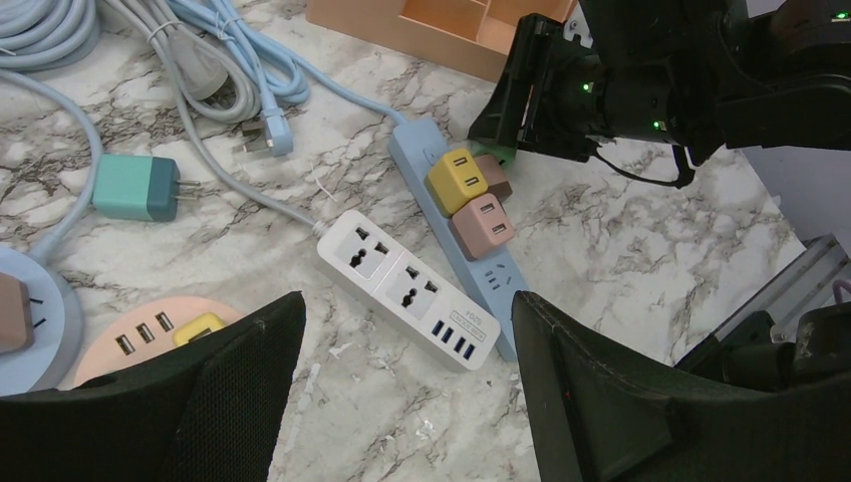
Q: I need the distance from the fingertips to the yellow adapter seen at (456, 181).
A: Roughly 7.8 inches
Q: Robot, how far forward along the tool axis is the pink adapter seen at (483, 224) from your fingertips?
A: Roughly 5.5 inches
Q: By how much, and which way, is the teal plug seen at (135, 187) off to the side of the gripper?
A: Left by 7.5 inches
Q: Measure the gap from the fingertips to the round pink socket hub seen at (152, 325).
A: Roughly 8.2 inches
Q: Distance from the jaw tips to the teal plug seen at (135, 187) along the approach axis?
A: Roughly 5.5 inches
Q: gripper pushed 2 inches where it points... still short of the white power strip seen at (406, 286)? True or false?
A: True
Q: is it lined up with the pink adapter seen at (483, 224) within 2 inches or not
True or false?
A: False
